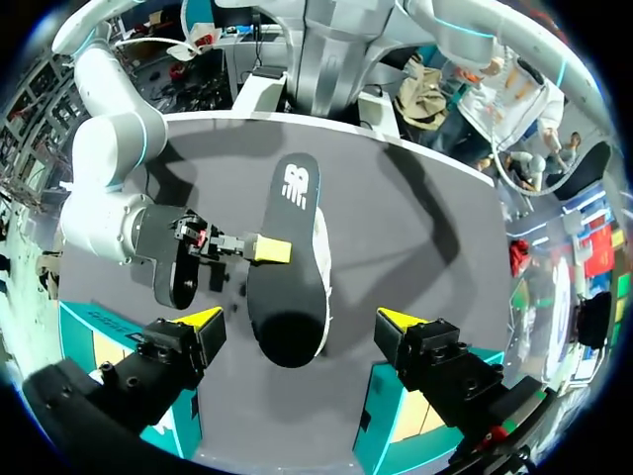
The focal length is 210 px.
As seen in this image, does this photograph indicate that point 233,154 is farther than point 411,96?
No

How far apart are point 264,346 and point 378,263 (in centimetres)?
33.9

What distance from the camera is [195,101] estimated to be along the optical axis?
1333 mm

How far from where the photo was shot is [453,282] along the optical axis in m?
0.48

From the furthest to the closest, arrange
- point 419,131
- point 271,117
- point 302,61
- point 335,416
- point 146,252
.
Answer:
point 419,131 → point 302,61 → point 271,117 → point 335,416 → point 146,252

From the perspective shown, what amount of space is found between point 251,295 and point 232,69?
1.37 metres

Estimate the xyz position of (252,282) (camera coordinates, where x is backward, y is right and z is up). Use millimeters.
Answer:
(-218, -62, -49)

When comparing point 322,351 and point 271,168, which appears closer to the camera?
point 322,351

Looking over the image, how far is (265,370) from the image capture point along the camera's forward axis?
0.37m

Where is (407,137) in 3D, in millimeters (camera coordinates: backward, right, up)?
(-1355, 758, 768)

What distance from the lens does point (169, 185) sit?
44.6 centimetres

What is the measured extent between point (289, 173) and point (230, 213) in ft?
0.82

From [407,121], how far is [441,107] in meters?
0.42

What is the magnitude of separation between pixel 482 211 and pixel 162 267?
899mm

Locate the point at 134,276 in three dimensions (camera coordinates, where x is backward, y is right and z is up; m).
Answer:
(-0.372, -0.429, -0.097)

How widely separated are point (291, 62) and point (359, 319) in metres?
0.94

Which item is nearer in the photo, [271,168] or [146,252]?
[146,252]

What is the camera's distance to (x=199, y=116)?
1.703 ft

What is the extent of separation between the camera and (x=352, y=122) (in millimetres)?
899

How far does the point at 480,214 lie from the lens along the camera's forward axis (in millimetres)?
572

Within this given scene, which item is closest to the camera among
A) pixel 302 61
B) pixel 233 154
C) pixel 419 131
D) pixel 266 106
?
pixel 233 154

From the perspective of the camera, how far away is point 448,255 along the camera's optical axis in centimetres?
50.3

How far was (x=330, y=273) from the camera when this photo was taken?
445 mm
